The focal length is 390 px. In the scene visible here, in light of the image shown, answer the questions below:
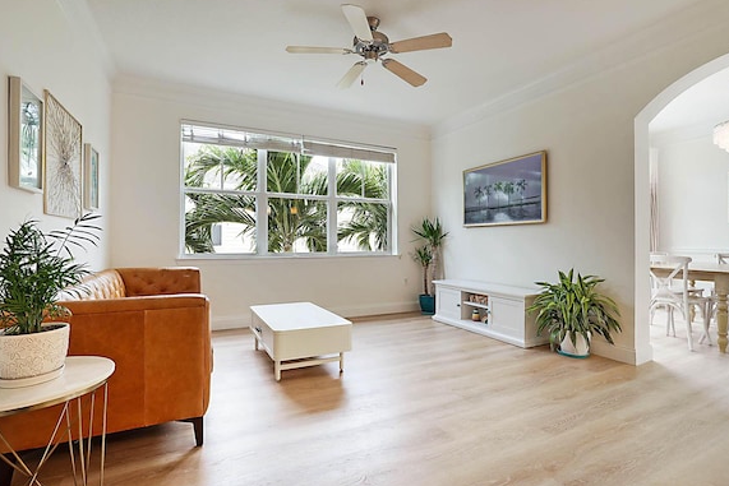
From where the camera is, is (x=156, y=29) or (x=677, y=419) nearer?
(x=677, y=419)

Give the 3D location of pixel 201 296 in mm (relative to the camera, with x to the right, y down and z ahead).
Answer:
(-845, 279, 2056)

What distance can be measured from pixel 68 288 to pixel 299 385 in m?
1.55

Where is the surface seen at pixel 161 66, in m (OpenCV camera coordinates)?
(-2.00, -1.74, 3.93)

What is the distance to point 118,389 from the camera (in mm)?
1877

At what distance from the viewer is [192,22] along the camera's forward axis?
120 inches

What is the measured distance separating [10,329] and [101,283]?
139 centimetres

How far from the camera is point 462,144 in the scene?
5283 mm

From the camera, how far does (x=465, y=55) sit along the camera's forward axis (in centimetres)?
352

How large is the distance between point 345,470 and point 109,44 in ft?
12.7

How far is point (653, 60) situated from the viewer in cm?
304

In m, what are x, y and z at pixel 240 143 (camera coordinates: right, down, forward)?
(-1.50, -1.21, 4.80)

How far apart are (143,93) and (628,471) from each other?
5152 mm

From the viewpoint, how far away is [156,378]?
1938 millimetres

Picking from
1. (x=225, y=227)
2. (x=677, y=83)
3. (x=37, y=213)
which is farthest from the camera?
(x=225, y=227)

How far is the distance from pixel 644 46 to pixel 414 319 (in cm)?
371

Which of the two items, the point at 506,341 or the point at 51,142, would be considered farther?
the point at 506,341

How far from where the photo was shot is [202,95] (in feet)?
14.9

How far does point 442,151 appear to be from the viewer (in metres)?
5.72

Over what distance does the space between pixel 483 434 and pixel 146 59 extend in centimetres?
422

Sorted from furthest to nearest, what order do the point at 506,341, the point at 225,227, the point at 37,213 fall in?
1. the point at 225,227
2. the point at 506,341
3. the point at 37,213

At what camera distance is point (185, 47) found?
3.50 metres
